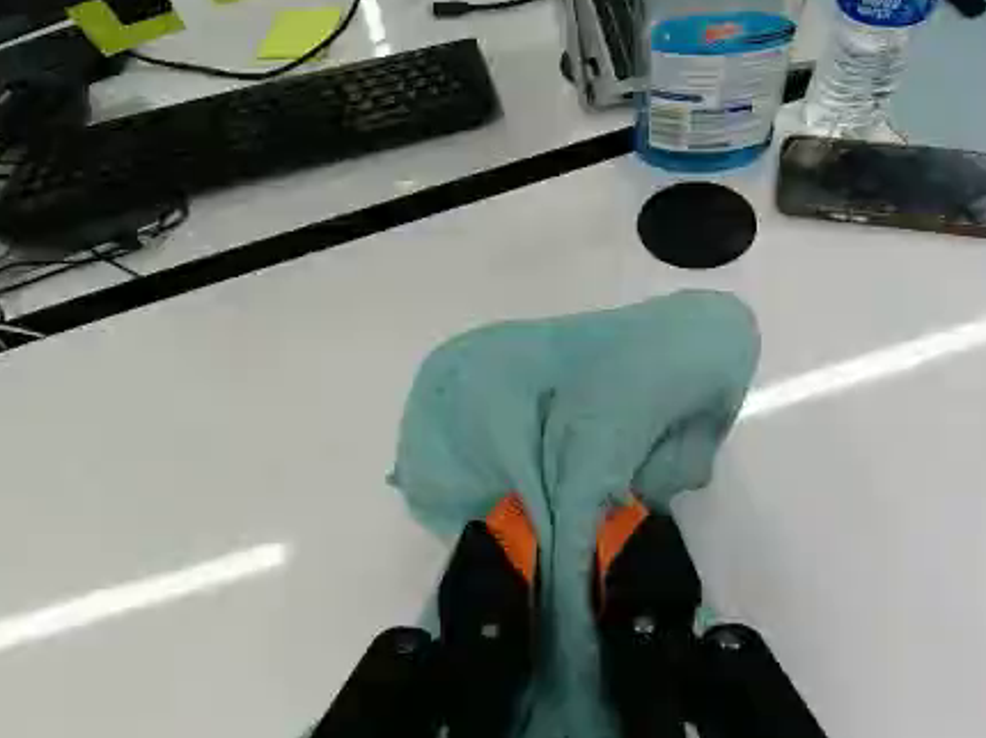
The nearer to the camera, of the spray bottle at pixel (711, 65) and the black keyboard at pixel (312, 118), is the spray bottle.
As far as I can tell, the phone at pixel (890, 186) is 409 mm from the camera.
Seen from the camera, the round black cover at pixel (698, 225) lies at a depth of 423 mm.
Width-wise, the round black cover at pixel (698, 225) comes in at 89 mm.
Seen from the camera, the green towel at pixel (585, 399) lies at a depth of 150 mm.
